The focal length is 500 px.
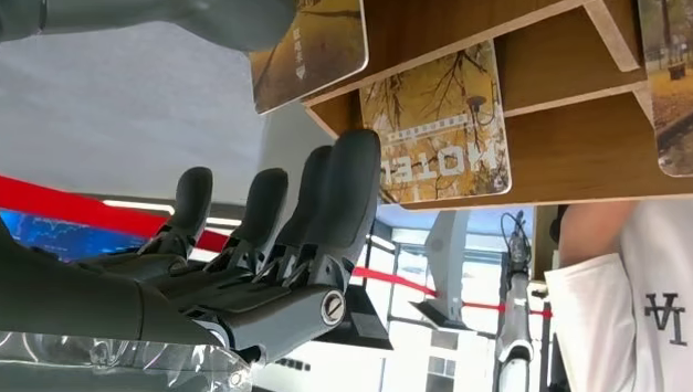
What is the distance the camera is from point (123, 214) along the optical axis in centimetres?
98.4

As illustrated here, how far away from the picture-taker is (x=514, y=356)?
185.0 centimetres

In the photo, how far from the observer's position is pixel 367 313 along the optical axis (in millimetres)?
1315

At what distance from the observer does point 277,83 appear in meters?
0.157

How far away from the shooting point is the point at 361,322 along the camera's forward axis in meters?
1.246

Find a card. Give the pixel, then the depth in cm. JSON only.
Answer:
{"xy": [307, 11], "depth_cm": 14.3}
